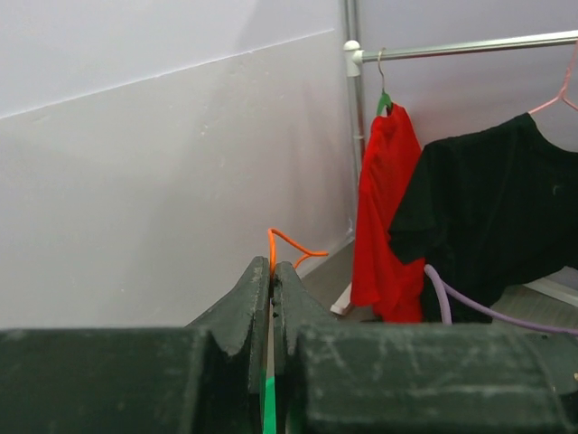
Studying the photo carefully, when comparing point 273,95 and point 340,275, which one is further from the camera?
point 340,275

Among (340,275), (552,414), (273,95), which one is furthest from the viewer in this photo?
(340,275)

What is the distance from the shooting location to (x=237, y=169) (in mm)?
844

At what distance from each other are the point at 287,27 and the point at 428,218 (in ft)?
1.68

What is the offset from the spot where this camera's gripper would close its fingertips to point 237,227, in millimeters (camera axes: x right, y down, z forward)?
(-109, 5, 738)

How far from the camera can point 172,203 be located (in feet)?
2.49

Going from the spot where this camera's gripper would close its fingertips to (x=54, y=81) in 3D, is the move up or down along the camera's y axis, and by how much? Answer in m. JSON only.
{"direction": "up", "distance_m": 0.222}

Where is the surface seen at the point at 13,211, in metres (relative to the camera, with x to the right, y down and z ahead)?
(-0.418, -0.009, 0.573)

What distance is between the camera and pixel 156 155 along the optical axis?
0.71 m

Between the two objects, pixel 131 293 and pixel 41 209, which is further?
pixel 131 293

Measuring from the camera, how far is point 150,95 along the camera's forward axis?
26.59 inches

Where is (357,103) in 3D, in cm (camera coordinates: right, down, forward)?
(14.1, -23.6, 82.0)

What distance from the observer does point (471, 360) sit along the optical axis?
0.03 meters

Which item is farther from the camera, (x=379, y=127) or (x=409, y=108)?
(x=409, y=108)

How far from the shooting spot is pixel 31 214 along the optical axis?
59.0cm

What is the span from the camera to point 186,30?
691 millimetres

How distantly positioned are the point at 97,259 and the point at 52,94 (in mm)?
283

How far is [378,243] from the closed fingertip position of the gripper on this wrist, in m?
0.56

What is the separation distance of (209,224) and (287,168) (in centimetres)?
24.5

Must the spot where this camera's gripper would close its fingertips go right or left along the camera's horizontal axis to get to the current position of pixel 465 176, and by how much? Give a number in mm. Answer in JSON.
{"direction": "right", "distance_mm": 290}

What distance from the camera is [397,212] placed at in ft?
2.20

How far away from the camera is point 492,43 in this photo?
2.069ft

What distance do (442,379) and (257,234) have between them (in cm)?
90.7

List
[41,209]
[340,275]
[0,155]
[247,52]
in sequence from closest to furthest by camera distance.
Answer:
[0,155] → [41,209] → [247,52] → [340,275]

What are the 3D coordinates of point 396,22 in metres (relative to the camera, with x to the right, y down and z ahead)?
(0.240, -0.434, 0.877)

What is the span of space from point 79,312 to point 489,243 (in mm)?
756

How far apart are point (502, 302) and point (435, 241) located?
12.35 inches
